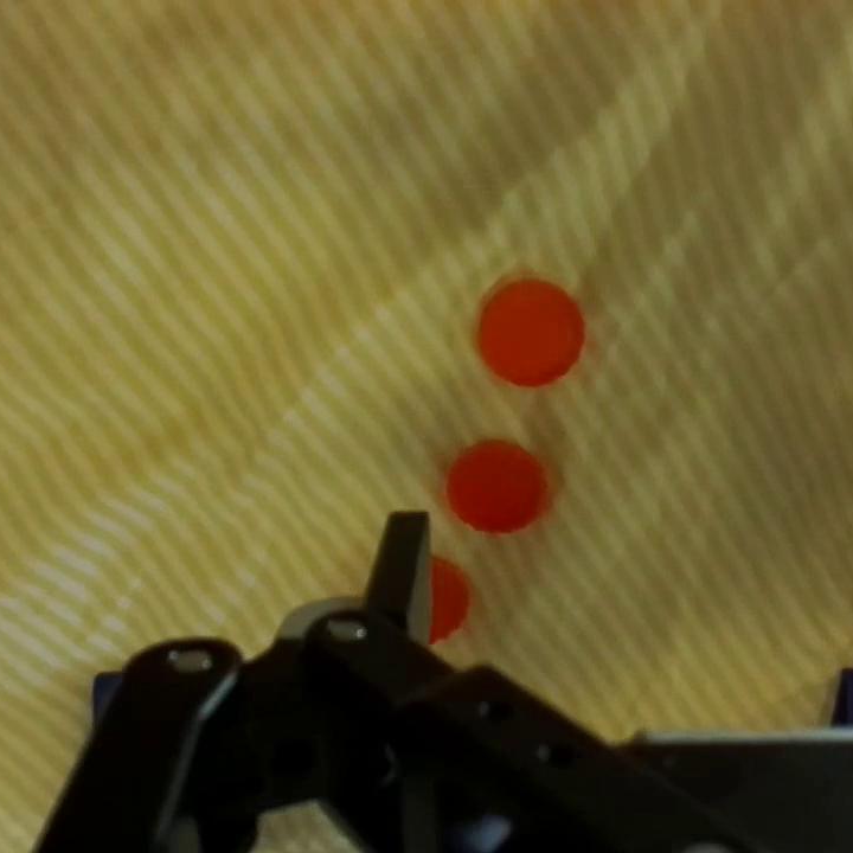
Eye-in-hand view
- the round orange-red chip seen at (530, 335) distance from lens: 10 inches
